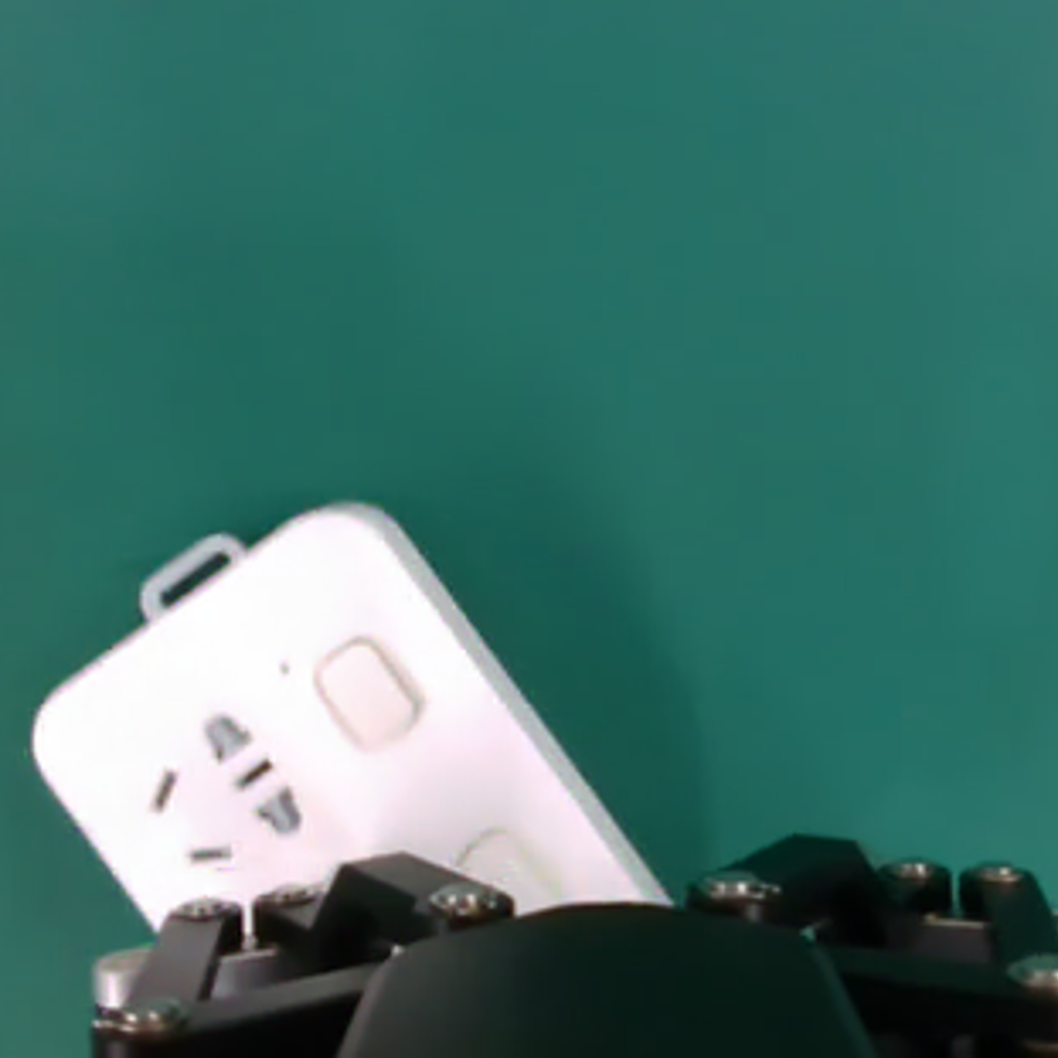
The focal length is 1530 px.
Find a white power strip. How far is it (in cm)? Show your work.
Location: (304, 733)
Endpoints: (155, 921), (502, 670)
Apparent size = √((502 - 155)² + (921 - 670)²) = 428 px
Real size ≈ 7.5 cm
Depth = focal length · real size / apparent size = 1530 · 7.5 / 428 = 26.8 cm
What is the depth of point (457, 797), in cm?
27.3
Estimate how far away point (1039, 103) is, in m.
0.297
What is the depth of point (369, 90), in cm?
29.7
